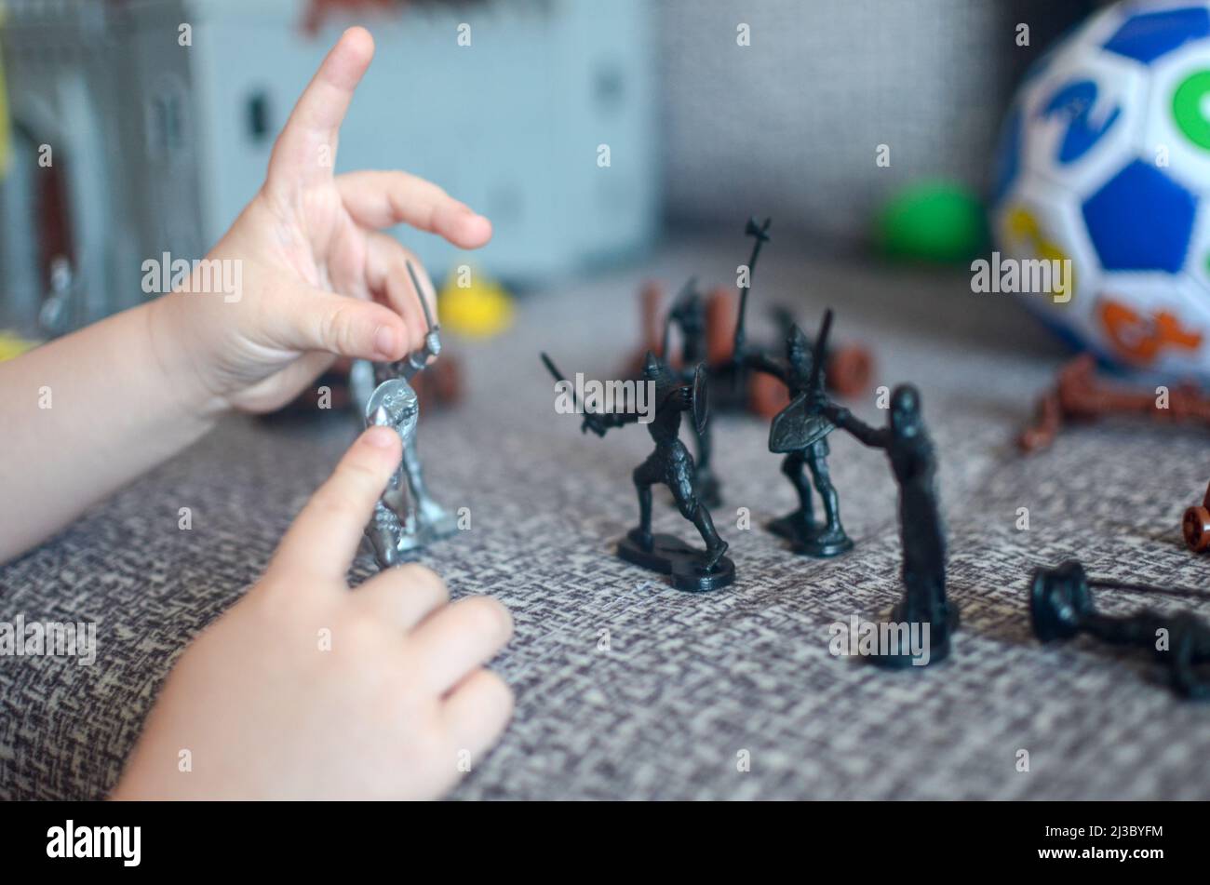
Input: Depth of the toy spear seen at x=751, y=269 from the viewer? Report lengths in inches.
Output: It's 15.1 inches away.
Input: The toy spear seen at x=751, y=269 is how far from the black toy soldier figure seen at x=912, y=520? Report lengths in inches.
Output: Just about 3.1 inches.
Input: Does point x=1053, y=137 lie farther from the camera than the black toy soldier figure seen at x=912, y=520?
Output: yes
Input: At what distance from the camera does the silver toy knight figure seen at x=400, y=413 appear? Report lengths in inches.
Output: 15.1 inches.
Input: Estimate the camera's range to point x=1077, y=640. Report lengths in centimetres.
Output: Depth: 34.0 centimetres.
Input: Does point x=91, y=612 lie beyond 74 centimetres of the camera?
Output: no
